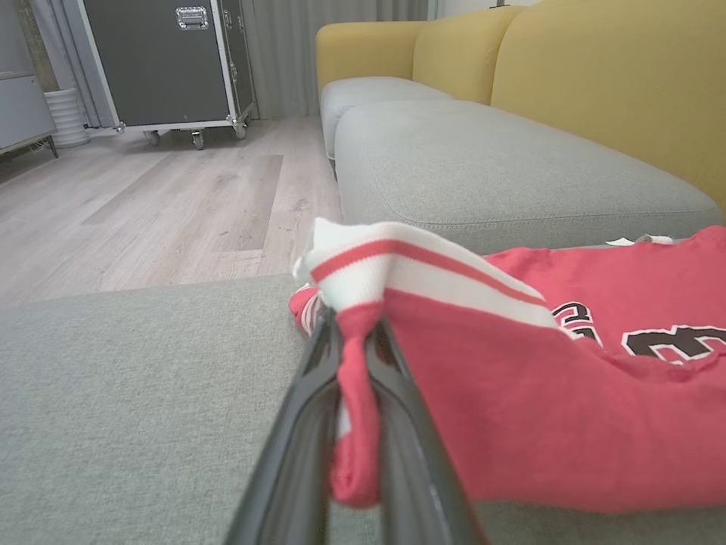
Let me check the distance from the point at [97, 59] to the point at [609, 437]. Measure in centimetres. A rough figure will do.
273
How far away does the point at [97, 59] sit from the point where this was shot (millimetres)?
1990
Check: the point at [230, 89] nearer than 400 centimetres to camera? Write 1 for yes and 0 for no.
1
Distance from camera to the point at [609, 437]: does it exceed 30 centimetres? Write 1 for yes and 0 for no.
0
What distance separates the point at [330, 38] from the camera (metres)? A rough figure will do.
2.37
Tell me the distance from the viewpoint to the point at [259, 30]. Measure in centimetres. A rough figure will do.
301
